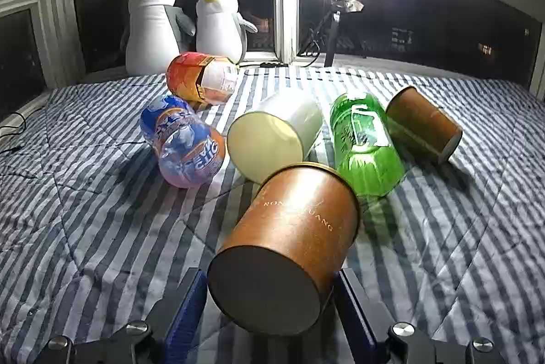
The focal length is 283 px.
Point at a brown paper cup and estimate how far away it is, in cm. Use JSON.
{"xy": [290, 244], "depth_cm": 11.0}
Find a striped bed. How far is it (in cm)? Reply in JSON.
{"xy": [39, 211], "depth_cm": 24.6}
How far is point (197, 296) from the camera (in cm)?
10.4
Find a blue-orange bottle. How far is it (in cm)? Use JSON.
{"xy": [186, 147], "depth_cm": 24.3}
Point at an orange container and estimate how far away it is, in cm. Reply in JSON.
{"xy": [198, 76], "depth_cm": 38.5}
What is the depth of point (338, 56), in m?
0.687
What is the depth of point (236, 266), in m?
0.112
